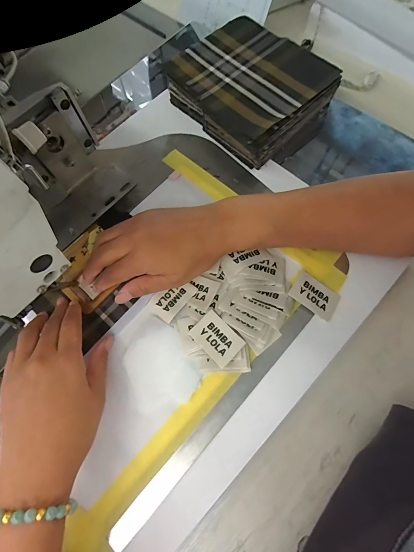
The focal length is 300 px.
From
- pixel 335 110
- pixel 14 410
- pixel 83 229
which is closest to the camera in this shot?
pixel 14 410

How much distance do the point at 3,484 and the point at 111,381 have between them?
10.9 centimetres

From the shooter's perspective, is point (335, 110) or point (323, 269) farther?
point (335, 110)

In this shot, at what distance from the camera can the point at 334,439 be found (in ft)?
0.958

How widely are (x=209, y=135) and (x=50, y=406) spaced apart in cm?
35.3

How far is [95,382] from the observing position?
27.4 centimetres

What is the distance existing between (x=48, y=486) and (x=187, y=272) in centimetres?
19.6

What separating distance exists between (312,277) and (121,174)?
25.6 centimetres

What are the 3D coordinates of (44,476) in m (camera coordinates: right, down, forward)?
(-0.113, 0.140, 0.207)

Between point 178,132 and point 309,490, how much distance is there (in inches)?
17.17

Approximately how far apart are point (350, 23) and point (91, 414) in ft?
1.978

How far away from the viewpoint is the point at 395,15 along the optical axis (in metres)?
0.393

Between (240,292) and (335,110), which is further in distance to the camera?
(335,110)

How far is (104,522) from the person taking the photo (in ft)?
0.842

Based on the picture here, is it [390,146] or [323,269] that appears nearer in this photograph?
[323,269]

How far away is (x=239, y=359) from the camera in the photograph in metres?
0.292

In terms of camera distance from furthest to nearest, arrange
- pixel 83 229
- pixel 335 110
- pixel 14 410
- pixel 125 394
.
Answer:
pixel 335 110 > pixel 83 229 > pixel 125 394 > pixel 14 410

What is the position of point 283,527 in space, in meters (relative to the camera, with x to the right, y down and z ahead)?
(0.069, 0.227, 0.269)

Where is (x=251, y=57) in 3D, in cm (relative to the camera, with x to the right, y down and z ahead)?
(5.7, -27.8, 37.9)

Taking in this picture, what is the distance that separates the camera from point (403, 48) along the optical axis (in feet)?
1.363

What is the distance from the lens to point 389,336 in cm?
31.7

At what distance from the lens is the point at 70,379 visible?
24.5 cm

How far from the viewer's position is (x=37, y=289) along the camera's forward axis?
0.245 meters
